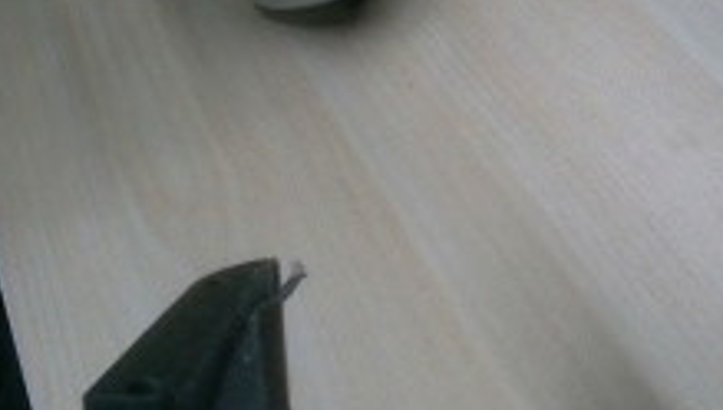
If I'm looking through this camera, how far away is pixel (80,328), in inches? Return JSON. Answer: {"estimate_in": 8}
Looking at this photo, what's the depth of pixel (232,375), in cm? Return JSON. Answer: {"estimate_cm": 8}
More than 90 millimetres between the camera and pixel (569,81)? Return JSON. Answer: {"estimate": true}
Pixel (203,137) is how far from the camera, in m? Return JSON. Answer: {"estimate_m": 0.22}
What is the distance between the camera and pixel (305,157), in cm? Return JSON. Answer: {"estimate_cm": 20}
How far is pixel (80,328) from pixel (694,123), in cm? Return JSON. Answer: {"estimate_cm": 17}
